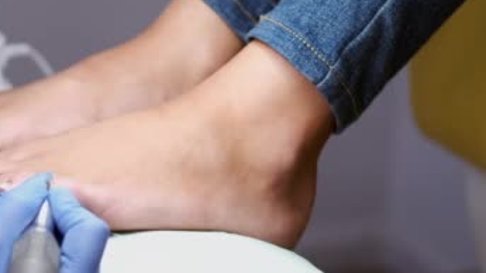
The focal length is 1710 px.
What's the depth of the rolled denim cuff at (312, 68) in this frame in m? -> Roughly 1.020 meters from the viewpoint.
